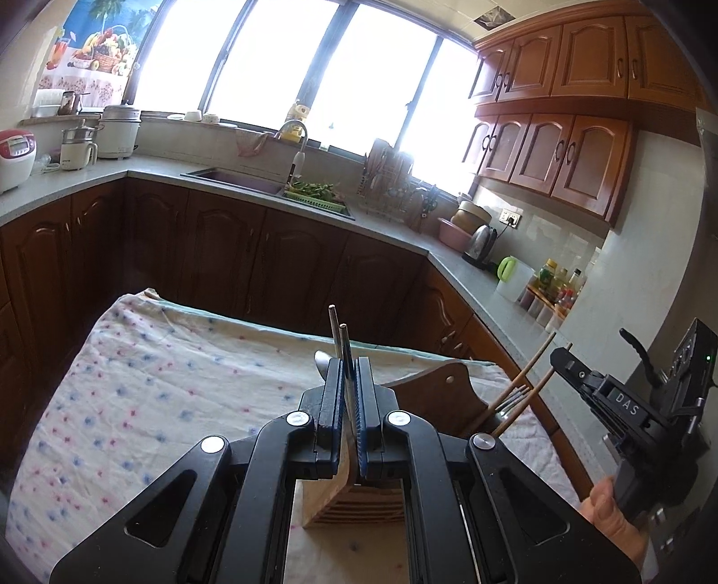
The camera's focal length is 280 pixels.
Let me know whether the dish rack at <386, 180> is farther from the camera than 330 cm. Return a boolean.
False
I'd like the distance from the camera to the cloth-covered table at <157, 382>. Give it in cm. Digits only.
26
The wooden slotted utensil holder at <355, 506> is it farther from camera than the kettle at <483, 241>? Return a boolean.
False
